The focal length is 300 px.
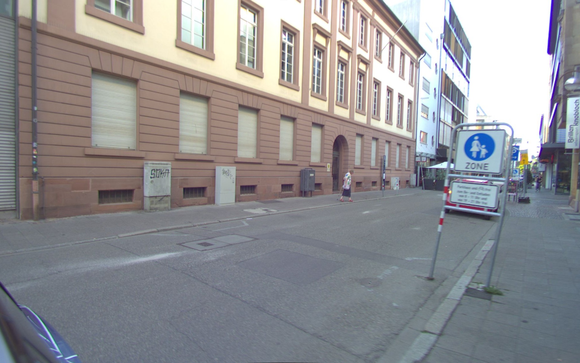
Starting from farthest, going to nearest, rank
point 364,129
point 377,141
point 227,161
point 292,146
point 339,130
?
1. point 377,141
2. point 364,129
3. point 339,130
4. point 292,146
5. point 227,161

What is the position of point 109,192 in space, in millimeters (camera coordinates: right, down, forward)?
(-5155, 330, 8816)

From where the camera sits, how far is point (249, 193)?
13420mm

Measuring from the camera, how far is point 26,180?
7.40 metres

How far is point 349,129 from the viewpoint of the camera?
20193mm

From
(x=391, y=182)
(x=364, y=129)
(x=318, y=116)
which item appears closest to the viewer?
(x=318, y=116)

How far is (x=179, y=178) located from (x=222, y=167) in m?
1.92

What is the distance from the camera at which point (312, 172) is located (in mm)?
15960

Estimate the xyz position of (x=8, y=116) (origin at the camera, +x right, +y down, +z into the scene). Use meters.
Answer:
(-6.70, -1.51, 7.30)

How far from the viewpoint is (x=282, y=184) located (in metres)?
14.9

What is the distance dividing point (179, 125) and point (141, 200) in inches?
111

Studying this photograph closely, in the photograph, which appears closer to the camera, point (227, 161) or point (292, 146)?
point (227, 161)

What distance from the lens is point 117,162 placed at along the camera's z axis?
29.5 feet

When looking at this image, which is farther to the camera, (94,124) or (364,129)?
(364,129)

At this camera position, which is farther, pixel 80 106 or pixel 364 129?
pixel 364 129

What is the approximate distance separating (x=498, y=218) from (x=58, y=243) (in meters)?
14.0

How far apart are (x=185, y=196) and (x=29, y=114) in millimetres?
4921

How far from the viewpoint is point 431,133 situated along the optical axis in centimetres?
3601

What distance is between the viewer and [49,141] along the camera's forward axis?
305 inches

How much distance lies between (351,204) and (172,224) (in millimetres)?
9462

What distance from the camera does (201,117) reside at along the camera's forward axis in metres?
11.4

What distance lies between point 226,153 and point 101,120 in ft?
15.0

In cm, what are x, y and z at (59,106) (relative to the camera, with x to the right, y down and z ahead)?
(-585, -187, 782)
